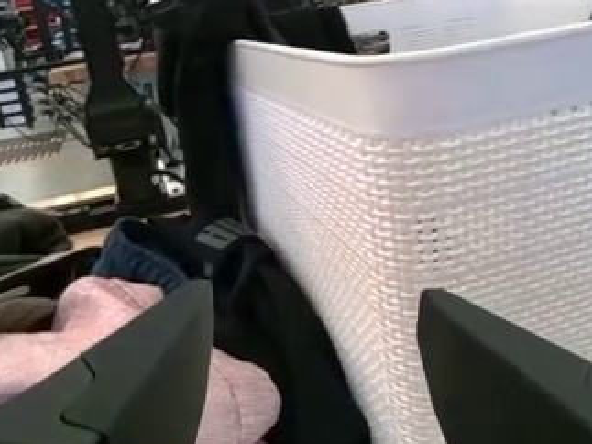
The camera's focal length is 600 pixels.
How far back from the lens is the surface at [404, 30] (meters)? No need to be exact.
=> Looks like 0.48 meters.
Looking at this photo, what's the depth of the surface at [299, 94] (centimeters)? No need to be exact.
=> About 22 centimeters from the camera.
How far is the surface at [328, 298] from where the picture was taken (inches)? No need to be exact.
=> About 10 inches from the camera.
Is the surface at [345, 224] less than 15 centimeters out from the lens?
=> Nope.
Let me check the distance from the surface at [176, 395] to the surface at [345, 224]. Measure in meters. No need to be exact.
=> Around 0.14 meters.
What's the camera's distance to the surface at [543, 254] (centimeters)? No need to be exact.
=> The camera is 20 centimeters from the surface at [543, 254].
